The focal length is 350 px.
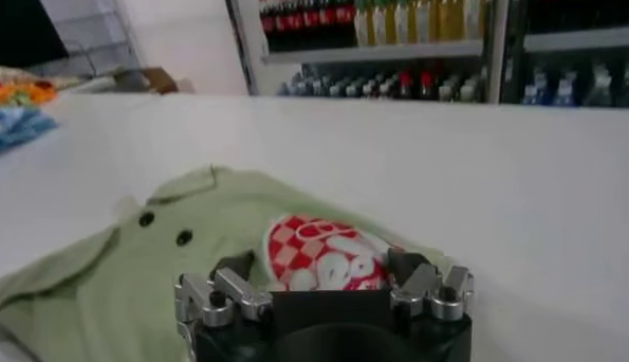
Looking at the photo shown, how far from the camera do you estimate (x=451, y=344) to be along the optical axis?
14.2cm

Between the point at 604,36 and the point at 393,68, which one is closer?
the point at 604,36

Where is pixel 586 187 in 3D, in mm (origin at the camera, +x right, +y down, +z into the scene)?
(234, 6, 300)

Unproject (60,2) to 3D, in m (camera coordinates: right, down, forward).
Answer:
(-2.031, -1.424, 2.780)

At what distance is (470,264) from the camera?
252mm

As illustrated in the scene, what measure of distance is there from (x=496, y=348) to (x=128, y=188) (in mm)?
455

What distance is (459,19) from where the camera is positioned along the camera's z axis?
3.392ft

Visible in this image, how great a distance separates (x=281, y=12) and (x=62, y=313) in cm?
131.2

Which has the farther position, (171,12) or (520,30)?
(171,12)

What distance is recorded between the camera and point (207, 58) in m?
2.50

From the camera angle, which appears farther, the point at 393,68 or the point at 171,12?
the point at 171,12

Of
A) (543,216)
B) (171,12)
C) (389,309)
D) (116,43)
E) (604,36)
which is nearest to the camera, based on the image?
(389,309)

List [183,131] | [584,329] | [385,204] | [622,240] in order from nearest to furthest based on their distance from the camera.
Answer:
[584,329], [622,240], [385,204], [183,131]

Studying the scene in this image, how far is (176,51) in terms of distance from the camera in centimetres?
264.5

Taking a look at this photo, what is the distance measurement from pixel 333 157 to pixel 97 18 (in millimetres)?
3334

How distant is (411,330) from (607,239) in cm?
19.5

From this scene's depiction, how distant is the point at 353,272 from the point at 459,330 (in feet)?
0.24

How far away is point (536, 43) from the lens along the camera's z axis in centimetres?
96.3

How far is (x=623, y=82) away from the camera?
0.93 meters

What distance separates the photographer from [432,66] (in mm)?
1193

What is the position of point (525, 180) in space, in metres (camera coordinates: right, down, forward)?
(0.197, 0.000, 0.326)

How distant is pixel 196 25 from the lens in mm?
2411

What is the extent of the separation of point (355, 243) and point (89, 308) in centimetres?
20.6
